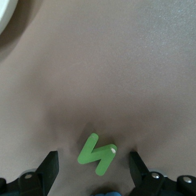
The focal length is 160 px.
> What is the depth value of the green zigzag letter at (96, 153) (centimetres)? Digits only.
14.7
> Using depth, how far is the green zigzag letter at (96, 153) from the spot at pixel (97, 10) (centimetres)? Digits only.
12.8
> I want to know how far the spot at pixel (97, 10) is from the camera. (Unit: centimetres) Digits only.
13.6
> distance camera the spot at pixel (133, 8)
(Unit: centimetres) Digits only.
12.8
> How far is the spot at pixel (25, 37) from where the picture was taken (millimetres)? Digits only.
158
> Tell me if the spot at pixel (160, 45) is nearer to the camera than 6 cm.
Nope
